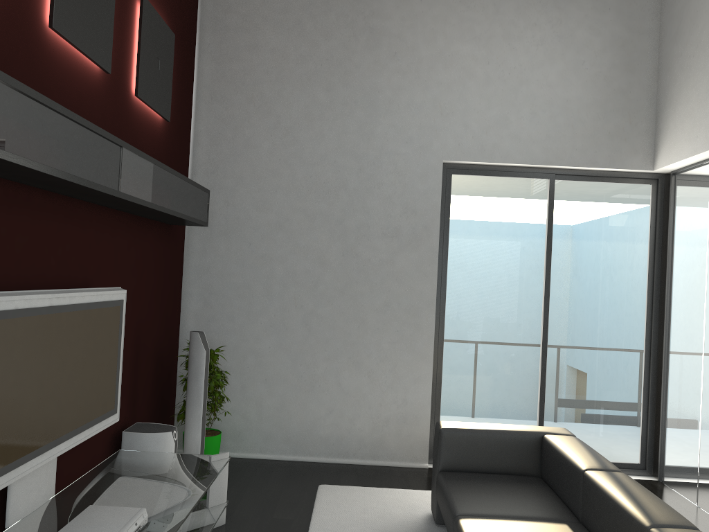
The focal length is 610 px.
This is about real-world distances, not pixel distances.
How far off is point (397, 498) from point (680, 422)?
2.45 m

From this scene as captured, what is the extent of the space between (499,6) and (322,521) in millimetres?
4481

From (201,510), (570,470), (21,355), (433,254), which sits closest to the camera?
(21,355)

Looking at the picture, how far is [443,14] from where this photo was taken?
546 centimetres

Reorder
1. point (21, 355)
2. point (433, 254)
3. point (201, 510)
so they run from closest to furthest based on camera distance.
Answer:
point (21, 355) < point (201, 510) < point (433, 254)

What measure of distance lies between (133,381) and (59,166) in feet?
7.21

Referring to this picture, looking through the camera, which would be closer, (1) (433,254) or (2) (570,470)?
(2) (570,470)

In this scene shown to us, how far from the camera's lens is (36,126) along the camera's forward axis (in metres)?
2.40

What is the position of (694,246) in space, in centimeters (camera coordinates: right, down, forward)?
(275, -15, 497)

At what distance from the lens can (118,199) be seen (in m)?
3.29

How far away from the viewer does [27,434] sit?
263cm

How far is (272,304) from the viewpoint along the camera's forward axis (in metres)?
5.43

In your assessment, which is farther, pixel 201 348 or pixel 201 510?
pixel 201 348

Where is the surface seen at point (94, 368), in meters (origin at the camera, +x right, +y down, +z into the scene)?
(-1.38, 0.55, 3.27)

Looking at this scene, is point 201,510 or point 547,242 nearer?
point 201,510

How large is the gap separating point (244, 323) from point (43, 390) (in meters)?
2.71

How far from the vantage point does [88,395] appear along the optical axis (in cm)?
321

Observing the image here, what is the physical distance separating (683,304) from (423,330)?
7.09 ft

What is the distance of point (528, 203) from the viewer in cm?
551

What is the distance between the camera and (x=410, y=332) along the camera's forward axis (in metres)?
5.40

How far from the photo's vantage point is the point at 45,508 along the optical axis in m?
2.99

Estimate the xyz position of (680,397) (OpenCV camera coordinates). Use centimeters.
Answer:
(269, 108, 507)

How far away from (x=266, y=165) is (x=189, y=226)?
34.4 inches
